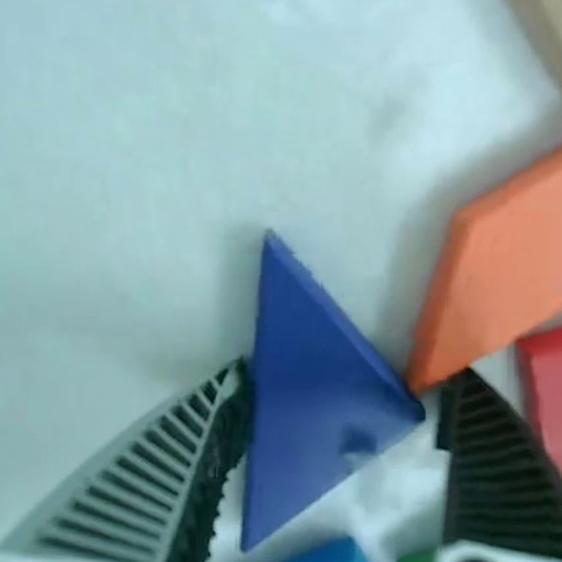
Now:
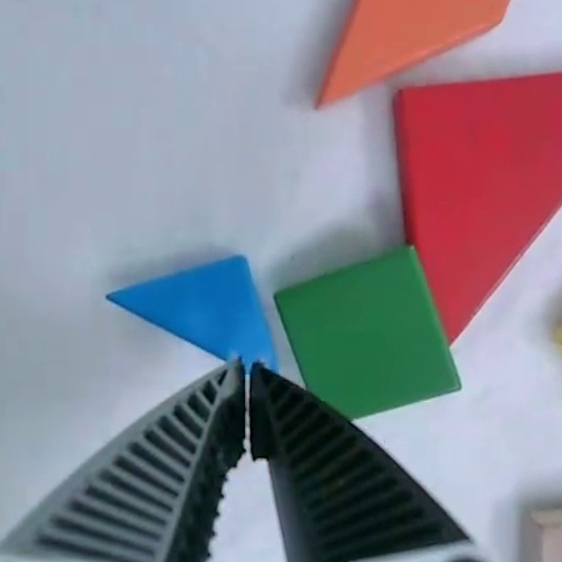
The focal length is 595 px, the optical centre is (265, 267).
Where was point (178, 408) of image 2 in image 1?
on the gripper
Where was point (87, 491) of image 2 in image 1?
on the gripper
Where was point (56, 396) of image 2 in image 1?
out of view
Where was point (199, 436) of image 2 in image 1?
on the gripper
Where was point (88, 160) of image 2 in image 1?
hidden
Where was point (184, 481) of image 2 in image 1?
on the gripper
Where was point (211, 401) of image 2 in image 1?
on the gripper
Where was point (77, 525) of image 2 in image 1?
on the gripper
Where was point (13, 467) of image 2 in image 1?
out of view
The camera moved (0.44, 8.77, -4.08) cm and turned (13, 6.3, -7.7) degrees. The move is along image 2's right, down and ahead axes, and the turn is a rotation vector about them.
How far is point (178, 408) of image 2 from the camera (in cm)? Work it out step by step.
Same point in image 1: it moves with the camera, so can't triangulate
Estimated depth ≈ 11.1 cm
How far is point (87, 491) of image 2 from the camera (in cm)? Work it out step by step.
Same point in image 1: it moves with the camera, so can't triangulate
Estimated depth ≈ 9.2 cm
